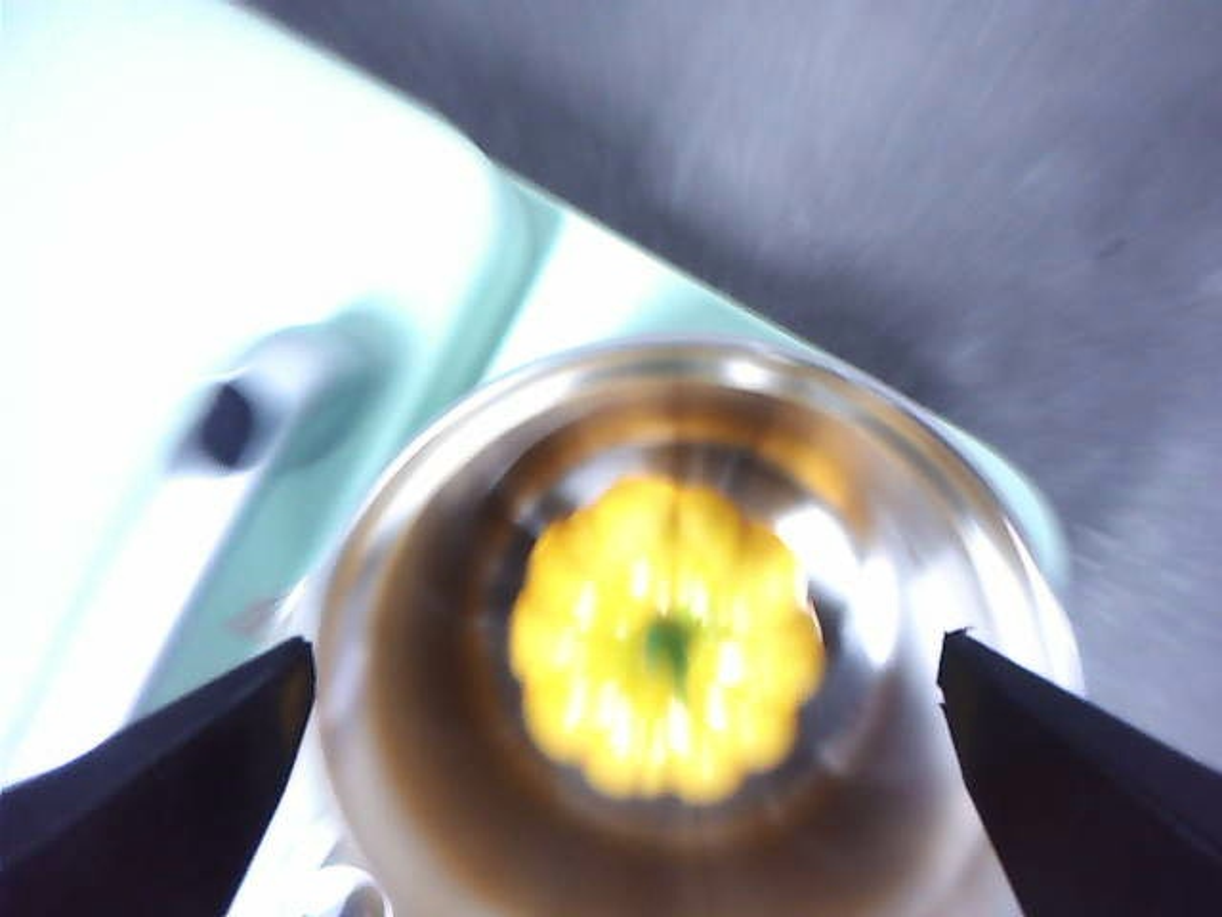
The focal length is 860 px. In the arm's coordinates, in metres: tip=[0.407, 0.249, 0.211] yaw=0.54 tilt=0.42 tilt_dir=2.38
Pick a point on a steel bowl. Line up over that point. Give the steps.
Steel bowl: pixel (468, 822)
Spot straight below the gripper: (666, 593)
Error right in the image ≈ -0.044 m
Error up in the image ≈ -0.052 m
Image right, in the arm's axes = (cos(yaw), sin(yaw)) = (cos(0.54), sin(0.54)) = (0.858, 0.514)
Image up, in the arm's axes = (-sin(yaw), cos(yaw)) = (-0.514, 0.858)
Move = error right · image right + error up · image up = -0.044 · (0.858, 0.514) + (-0.052) · (-0.514, 0.858) = (-0.011, -0.067) m
New position = tip + move = (0.407, 0.249) + (-0.011, -0.067) = (0.396, 0.182) m
Length of the move = √((-0.011)² + (-0.067)²) = 0.068 m
Lined up before moving (within 0.02 m)? 0.068 ≥ 0.02, so no
